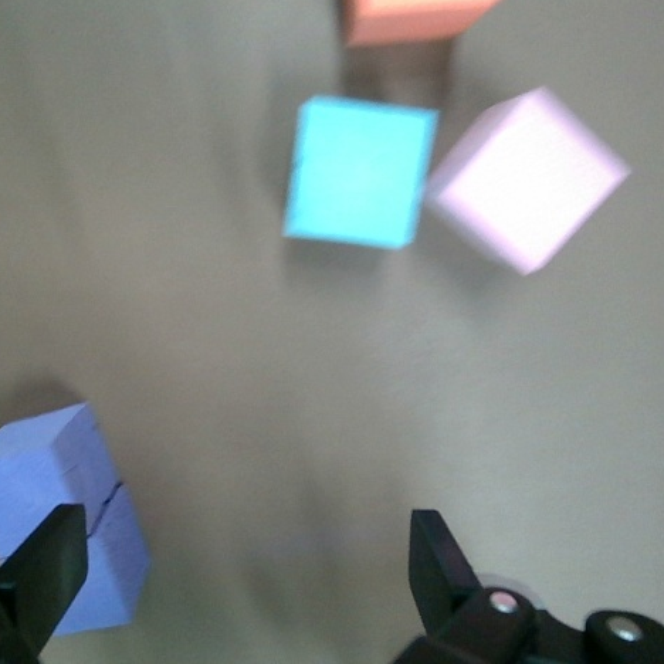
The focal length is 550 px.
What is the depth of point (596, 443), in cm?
35.3
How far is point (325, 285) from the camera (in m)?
0.329
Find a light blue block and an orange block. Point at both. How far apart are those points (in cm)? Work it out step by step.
Light blue block: pixel (362, 152), depth: about 25.5 cm
Orange block: pixel (385, 12), depth: about 24.0 cm
Offset in the image plane: about 5.8 cm
Depth offset = 25.5 - 24.0 = 1.5 cm
Straight-line distance = sqrt(offset in the image plane^2 + depth offset^2) = sqrt(5.8^2 + 1.5^2) = 6.0 cm
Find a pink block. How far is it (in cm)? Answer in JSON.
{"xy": [529, 173], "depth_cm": 25.2}
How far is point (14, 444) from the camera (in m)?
0.310
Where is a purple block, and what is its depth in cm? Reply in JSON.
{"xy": [104, 603], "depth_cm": 31.8}
